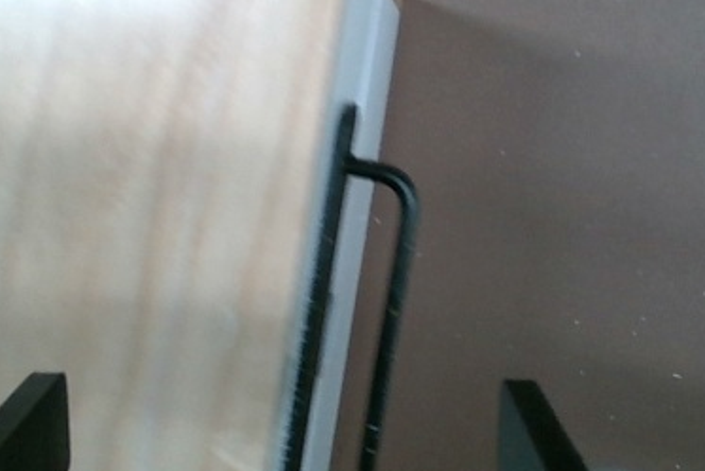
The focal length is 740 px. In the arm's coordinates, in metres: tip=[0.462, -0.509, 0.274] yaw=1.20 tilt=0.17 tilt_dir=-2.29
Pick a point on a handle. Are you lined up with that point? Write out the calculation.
Handle: at (382, 347)
Where the gripper would land: (389, 232)
Offset right in the image ≈ 0.009 m
Offset up in the image ≈ -0.023 m
Image right, in the arm's axes = (cos(yaw), sin(yaw)) = (cos(1.20), sin(1.20)) = (0.362, 0.932)
Image up, in the arm's axes = (-sin(yaw), cos(yaw)) = (-0.932, 0.362)
Move = offset right · image right + offset up · image up = 0.009 · (0.362, 0.932) + (-0.023) · (-0.932, 0.362) = (0.025, 0.000) m
New position = tip + move = (0.462, -0.509) + (0.025, 0.000) = (0.487, -0.509) m
Distance to move = √(0.025² + 0.000²) = 0.025 m
Lined up (within 0.02 m)? 0.025 ≥ 0.02, so no
